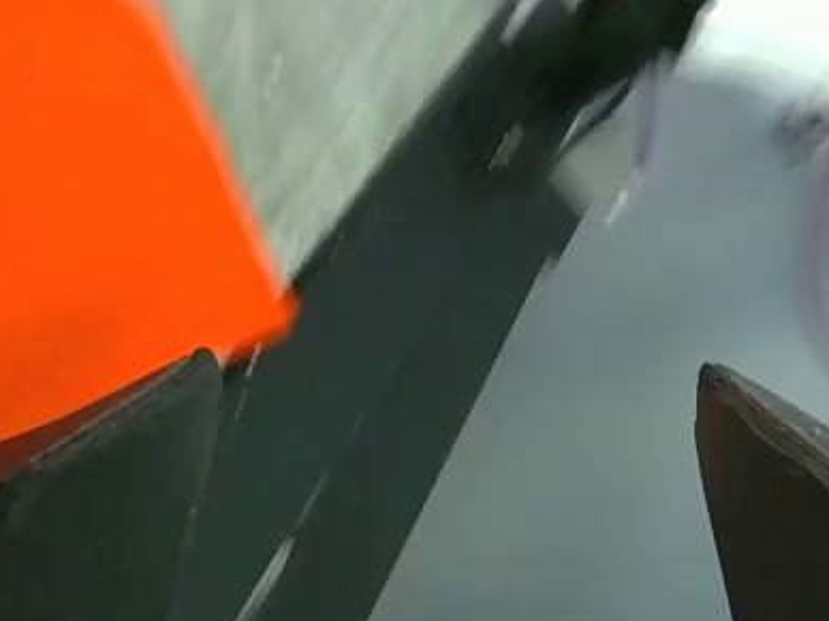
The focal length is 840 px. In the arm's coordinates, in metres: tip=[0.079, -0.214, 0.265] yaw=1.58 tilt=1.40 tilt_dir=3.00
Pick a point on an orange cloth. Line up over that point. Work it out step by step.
Orange cloth: pixel (33, 229)
Going straight down, the gripper lands at: (57, 538)
Gap right in the picture ≈ -0.038 m
Gap up in the picture ≈ 0.118 m
Picture right, in the arm's axes = (cos(yaw), sin(yaw)) = (cos(1.58), sin(1.58)) = (-0.009, 1.000)
Picture up, in the arm's axes = (-sin(yaw), cos(yaw)) = (-1.000, -0.009)
Move = gap right × picture right + gap up × picture up = -0.038 × (-0.009, 1.000) + 0.118 × (-1.000, -0.009) = (-0.118, -0.039) m
Target = tip + move = (0.079, -0.214) + (-0.118, -0.039) = (-0.039, -0.253) m
Distance to move = √((-0.118)² + (-0.039)²) = 0.124 m
Lined up already (within 0.02 m)? 0.124 ≥ 0.02, so no
